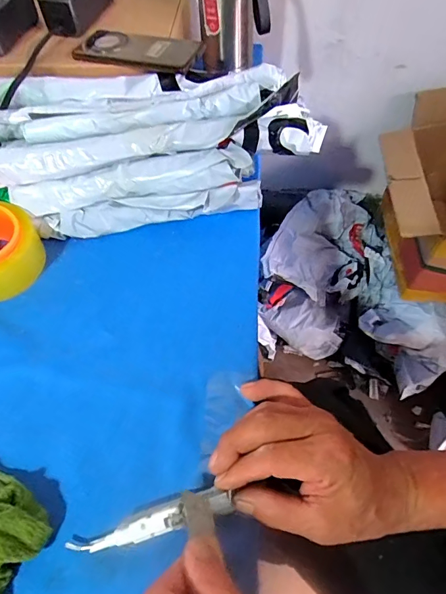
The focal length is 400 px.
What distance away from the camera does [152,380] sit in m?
0.365

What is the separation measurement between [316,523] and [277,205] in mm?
808

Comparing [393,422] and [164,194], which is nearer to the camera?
[164,194]

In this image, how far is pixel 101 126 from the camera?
1.472 ft

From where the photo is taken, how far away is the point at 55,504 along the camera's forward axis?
30.7 centimetres

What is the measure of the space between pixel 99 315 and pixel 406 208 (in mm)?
540

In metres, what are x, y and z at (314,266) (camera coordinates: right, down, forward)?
(0.212, -0.071, 0.928)

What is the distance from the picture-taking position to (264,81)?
1.502ft

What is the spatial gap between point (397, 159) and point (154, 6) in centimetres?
47.8

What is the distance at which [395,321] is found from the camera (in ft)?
2.824

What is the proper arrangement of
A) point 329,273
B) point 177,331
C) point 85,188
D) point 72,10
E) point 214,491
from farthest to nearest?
1. point 329,273
2. point 72,10
3. point 85,188
4. point 177,331
5. point 214,491

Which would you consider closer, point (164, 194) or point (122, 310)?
point (122, 310)

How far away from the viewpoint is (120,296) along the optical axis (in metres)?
0.416

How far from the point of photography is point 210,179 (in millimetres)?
438

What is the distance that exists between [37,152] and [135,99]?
5.77 inches

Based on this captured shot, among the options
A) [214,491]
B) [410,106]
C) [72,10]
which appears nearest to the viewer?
[214,491]

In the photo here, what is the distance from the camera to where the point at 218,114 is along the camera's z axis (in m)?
0.447

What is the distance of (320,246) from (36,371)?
0.711m

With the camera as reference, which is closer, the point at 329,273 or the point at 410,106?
the point at 410,106

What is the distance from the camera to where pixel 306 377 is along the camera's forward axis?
3.303ft

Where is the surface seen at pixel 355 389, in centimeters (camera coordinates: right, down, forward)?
(32.1, 22.4, 96.6)

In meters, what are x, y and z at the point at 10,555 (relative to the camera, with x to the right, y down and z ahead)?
(-0.142, 0.173, 0.267)

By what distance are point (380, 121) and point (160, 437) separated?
0.811 meters
